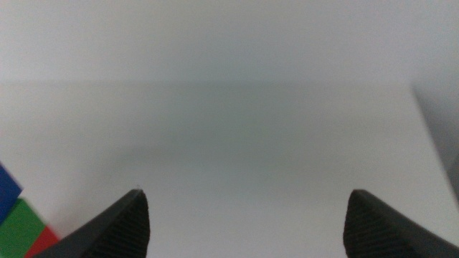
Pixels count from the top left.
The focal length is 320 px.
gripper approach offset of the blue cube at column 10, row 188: 16.8 cm
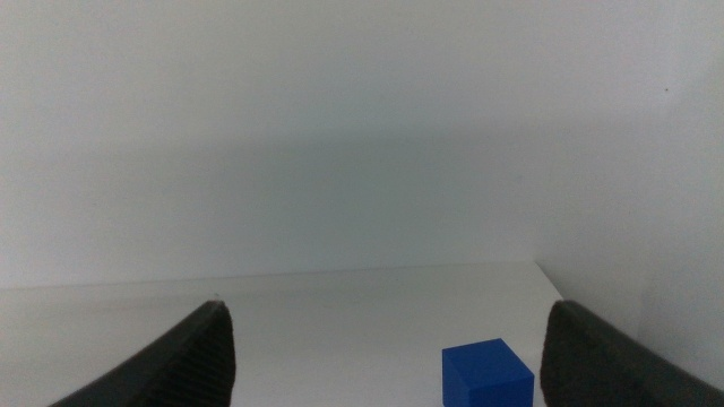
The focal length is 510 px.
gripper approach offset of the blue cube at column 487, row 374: 18.2 cm
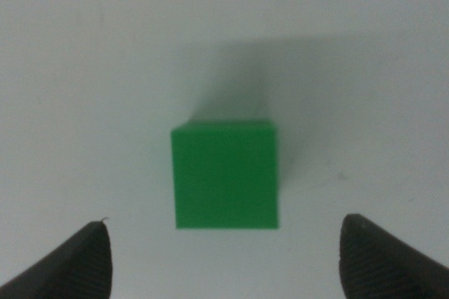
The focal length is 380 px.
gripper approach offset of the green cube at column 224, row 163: 6.4 cm
